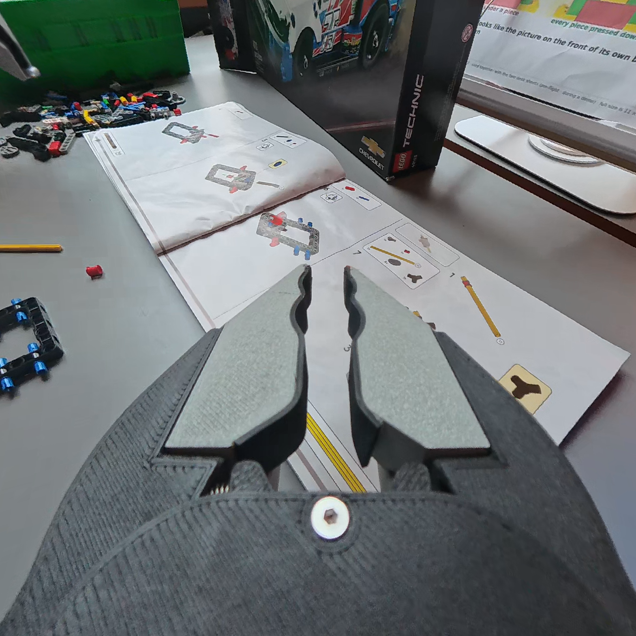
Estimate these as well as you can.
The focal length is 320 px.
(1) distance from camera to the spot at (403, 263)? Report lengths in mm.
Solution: Around 242 mm.
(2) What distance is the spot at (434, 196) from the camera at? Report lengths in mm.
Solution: Around 301 mm.
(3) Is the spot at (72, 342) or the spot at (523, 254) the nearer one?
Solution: The spot at (72, 342).
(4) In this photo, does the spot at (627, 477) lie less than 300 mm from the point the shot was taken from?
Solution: Yes.
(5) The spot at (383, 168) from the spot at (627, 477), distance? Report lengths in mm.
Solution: Around 293 mm.
